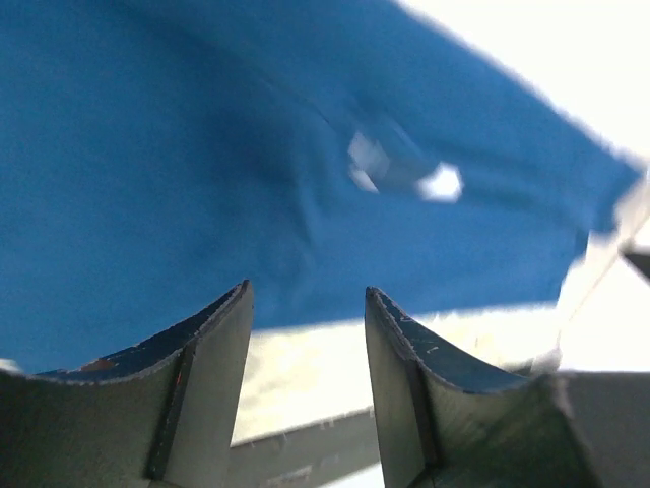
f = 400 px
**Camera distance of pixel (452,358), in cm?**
Close to 8.2 cm.

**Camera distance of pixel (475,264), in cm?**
Close to 36.1 cm.

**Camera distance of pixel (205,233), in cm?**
Close to 21.1 cm.

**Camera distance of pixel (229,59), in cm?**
Close to 17.6 cm.

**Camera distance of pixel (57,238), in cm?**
Close to 17.6 cm.

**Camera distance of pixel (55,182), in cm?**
Close to 16.5 cm.

